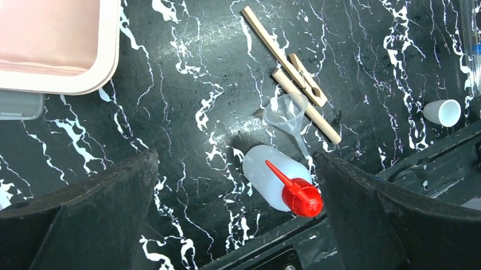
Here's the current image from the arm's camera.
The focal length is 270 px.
Question: Which side should I shove the white cup at (441, 112) from, right or left, so it slides out of the frame across the closer side edge?
Answer: left

Question: If the image were flipped vertically, which would be further left, the white cup at (441, 112) or the bottle at (290, 199)?
Answer: the bottle

